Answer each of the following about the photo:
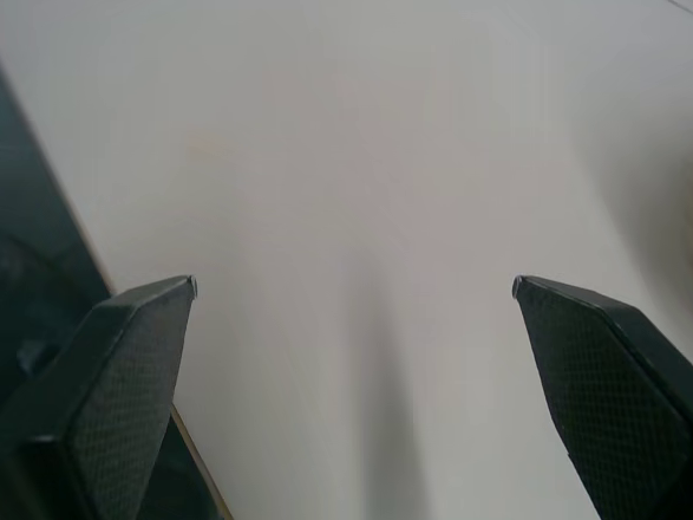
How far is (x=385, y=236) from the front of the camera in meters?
0.20

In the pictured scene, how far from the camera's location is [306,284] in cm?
17.9

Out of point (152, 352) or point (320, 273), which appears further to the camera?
point (320, 273)

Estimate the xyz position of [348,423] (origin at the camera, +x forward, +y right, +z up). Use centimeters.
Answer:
(15.3, 0.1, -5.3)

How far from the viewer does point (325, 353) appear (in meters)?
0.17

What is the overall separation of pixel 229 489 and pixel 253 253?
85 mm

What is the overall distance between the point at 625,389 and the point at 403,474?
0.10 metres

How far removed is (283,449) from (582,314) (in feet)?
0.34

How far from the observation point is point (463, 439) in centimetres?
15.3

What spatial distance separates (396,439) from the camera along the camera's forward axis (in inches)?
5.98

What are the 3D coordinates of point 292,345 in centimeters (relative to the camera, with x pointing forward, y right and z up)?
(16.5, -1.9, -3.0)

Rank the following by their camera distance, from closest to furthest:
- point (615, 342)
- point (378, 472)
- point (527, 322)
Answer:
point (615, 342), point (527, 322), point (378, 472)

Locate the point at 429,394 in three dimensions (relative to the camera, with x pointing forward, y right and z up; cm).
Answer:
(16.1, 2.8, -4.6)

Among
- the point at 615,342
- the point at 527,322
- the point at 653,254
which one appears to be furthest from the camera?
the point at 653,254

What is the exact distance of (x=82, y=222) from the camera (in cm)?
18.3

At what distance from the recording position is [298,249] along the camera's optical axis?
0.19 m

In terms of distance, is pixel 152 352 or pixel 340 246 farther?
pixel 340 246

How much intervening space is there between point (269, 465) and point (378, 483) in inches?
1.34

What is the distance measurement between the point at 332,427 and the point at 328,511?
0.02 meters

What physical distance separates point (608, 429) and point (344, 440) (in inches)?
3.75

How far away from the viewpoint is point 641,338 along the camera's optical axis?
0.07 m

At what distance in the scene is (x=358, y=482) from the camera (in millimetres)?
143
